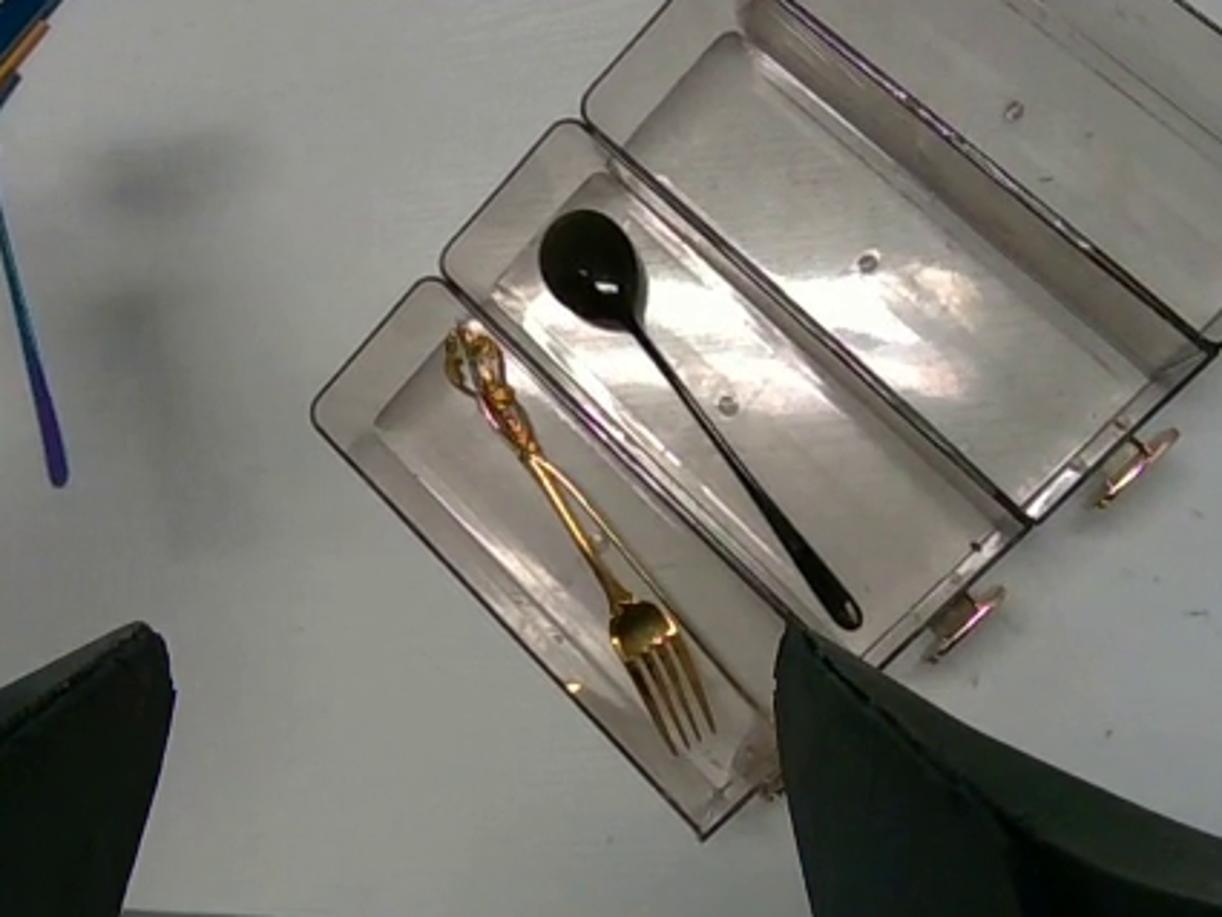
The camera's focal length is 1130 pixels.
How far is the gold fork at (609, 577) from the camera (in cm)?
48.3
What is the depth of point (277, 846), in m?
0.523
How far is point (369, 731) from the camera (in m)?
0.510
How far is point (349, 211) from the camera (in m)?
0.515
